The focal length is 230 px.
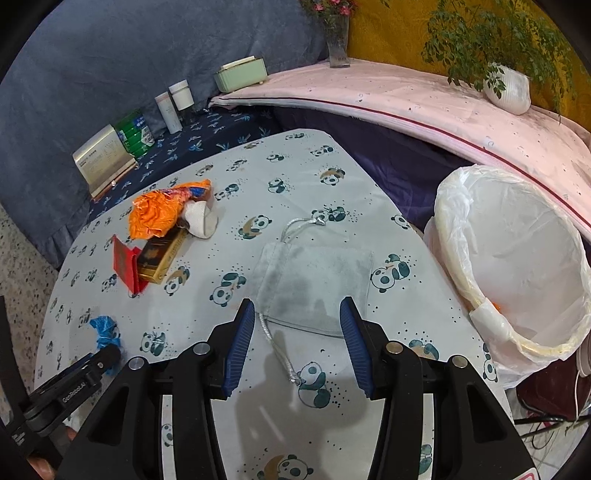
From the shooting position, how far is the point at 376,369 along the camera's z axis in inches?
2.73

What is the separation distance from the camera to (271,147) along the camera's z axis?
37.0 centimetres

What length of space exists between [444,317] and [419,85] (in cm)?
65.9

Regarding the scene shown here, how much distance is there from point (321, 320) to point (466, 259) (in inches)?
4.90

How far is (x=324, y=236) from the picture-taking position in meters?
0.216

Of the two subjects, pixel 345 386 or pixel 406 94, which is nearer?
pixel 345 386

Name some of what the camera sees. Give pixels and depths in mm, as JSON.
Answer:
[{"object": "flat grey drawstring pouch", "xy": [313, 275], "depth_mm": 191}]

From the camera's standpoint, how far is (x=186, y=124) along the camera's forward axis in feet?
2.667

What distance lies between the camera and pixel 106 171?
620 mm

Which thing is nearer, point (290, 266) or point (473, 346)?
point (473, 346)

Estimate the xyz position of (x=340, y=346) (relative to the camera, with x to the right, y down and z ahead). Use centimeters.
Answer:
(3.1, 6.9, 14.9)

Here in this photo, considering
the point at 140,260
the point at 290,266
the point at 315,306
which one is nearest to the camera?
the point at 315,306

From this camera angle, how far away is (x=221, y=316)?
7.18 inches

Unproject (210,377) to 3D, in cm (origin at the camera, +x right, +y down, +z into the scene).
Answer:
(-2.9, 4.4, 6.5)

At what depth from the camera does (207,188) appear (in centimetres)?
29.2

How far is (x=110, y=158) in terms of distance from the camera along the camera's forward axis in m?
0.635

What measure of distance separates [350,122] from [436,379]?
24.53 inches

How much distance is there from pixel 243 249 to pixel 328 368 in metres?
0.140
